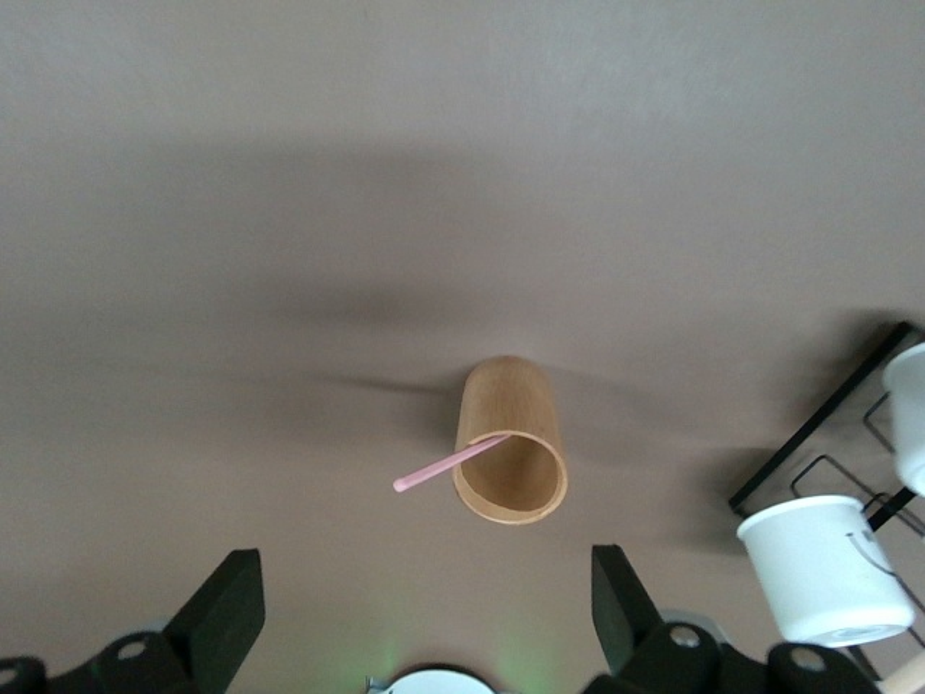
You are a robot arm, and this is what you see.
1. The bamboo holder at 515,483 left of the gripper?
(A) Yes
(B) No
B
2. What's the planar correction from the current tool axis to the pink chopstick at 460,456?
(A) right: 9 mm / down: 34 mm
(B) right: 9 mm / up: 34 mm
A
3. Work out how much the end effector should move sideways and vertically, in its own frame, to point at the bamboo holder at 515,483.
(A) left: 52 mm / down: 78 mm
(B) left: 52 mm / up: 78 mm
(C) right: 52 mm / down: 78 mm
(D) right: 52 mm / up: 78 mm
C
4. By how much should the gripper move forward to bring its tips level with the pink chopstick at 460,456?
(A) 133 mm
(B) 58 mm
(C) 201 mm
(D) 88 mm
C
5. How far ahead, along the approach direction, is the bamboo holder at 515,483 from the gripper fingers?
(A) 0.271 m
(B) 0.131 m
A
